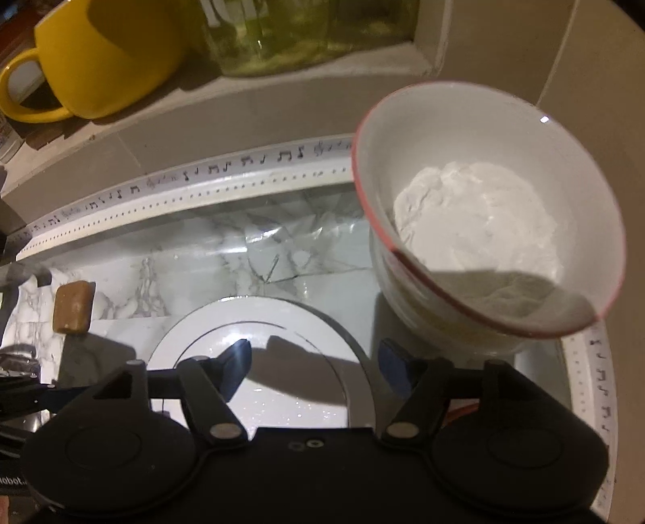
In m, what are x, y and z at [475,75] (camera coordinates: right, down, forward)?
(0.086, -0.107, 0.119)

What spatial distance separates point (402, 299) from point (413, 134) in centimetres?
7.2

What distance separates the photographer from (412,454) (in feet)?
0.16

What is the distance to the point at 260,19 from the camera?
92 mm

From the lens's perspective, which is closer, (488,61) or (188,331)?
(488,61)

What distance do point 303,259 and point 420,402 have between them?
16.0cm

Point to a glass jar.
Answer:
(306, 32)

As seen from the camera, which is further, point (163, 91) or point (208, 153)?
point (208, 153)

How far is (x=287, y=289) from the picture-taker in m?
0.21

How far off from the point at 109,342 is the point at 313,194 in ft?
0.67

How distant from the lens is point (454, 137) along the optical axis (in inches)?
4.75

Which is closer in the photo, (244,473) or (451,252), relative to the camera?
(244,473)

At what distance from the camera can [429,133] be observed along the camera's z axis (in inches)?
4.63

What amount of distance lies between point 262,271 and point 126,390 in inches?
5.96

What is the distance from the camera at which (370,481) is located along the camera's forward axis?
4.3 cm

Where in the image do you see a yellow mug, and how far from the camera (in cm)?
(104,57), 8.9 cm

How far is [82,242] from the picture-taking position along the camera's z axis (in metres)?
0.20

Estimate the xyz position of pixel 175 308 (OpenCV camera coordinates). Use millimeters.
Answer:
(-108, 27, 212)

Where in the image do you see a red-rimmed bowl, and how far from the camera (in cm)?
(483, 210), 13.3 cm

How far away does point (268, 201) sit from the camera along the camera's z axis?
0.19m
